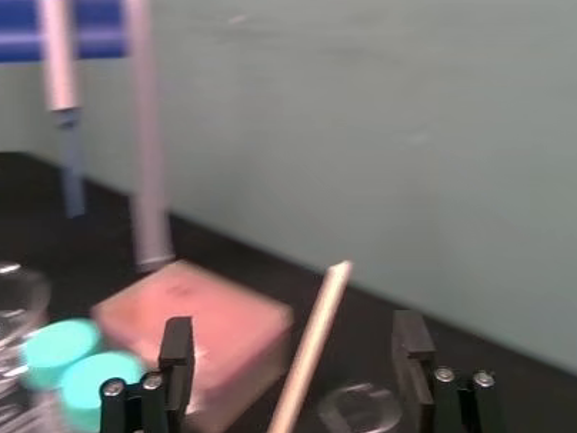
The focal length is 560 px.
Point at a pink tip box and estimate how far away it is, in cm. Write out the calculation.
Location: (242, 327)
Edge pixels: (147, 278), (265, 390)
Apparent size = sqrt((265 - 147)^2 + (390 - 278)^2) = 163 px
Actual size ≈ 12.3 cm
Depth = focal length * actual size / apparent size = 560 * 12.3 / 163 = 42.3 cm
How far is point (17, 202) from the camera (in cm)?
71.1
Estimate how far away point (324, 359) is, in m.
0.434
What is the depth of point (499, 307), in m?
0.744
